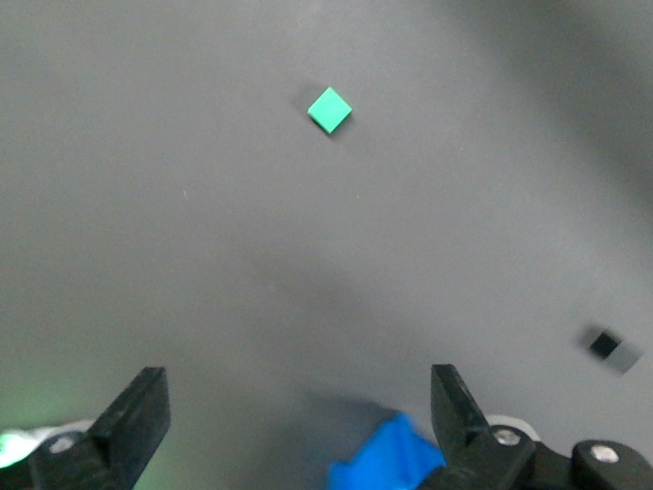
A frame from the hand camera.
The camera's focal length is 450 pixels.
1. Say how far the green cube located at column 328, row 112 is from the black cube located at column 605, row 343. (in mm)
around 469 mm
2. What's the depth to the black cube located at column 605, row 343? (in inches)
around 23.2 in
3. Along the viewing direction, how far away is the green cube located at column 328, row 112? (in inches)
around 20.5 in
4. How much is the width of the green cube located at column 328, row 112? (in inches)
around 1.7 in
